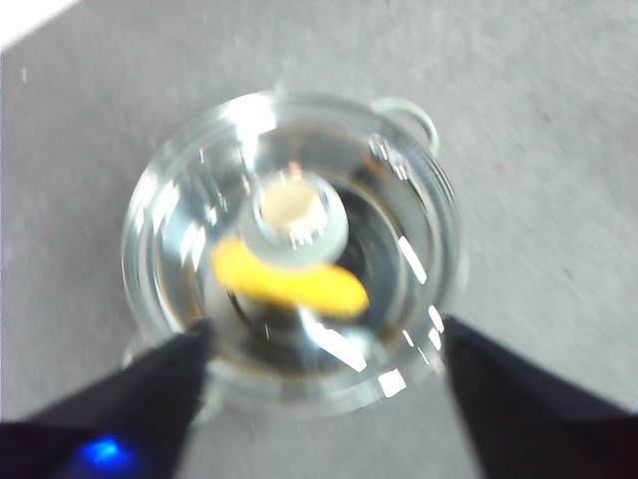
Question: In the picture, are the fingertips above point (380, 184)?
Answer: no

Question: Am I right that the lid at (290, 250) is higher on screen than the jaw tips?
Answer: yes

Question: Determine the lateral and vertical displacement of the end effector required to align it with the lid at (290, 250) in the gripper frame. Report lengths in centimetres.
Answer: left: 2.3 cm and down: 3.4 cm

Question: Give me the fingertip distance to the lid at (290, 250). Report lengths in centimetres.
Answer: 15.4 cm

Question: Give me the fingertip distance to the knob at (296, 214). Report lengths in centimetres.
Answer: 15.0 cm

